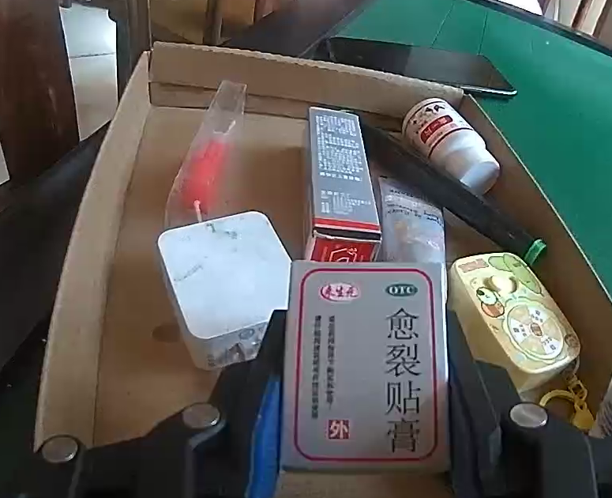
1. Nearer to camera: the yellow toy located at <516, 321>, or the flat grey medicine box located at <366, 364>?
The flat grey medicine box is closest.
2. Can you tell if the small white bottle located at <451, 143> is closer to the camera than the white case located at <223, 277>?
Nope
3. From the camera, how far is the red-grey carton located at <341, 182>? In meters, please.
It's about 0.21 meters away.
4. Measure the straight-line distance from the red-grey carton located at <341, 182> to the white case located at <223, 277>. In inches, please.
It comes to 3 inches.
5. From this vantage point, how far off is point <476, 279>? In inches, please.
8 inches or so.
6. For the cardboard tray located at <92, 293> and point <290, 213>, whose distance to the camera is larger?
Point <290, 213> lies farther out.
